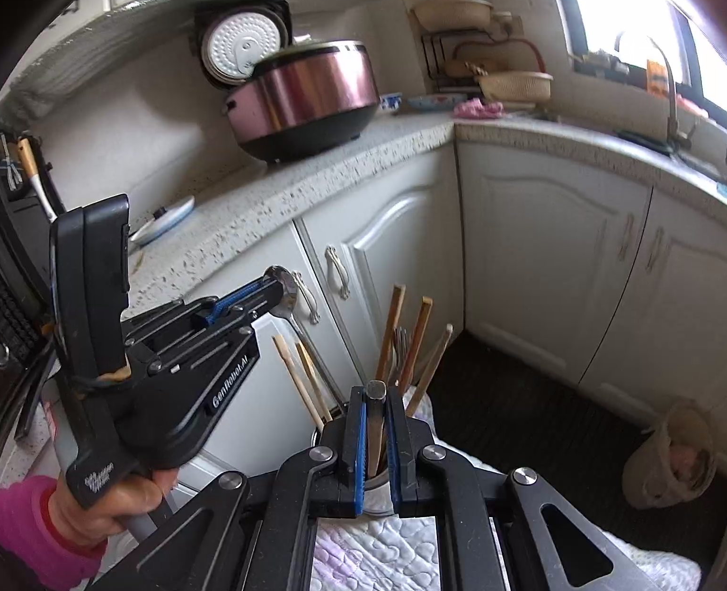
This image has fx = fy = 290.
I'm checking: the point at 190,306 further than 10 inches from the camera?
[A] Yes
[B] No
[B] No

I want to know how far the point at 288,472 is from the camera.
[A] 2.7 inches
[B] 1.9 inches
[A] 2.7 inches

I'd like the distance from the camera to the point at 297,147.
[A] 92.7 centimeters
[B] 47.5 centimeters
[B] 47.5 centimeters

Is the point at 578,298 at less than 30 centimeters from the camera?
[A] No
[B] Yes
[A] No

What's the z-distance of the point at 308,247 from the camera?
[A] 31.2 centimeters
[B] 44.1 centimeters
[B] 44.1 centimeters

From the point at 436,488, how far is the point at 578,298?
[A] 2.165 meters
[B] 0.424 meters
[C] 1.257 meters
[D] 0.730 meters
[D] 0.730 meters

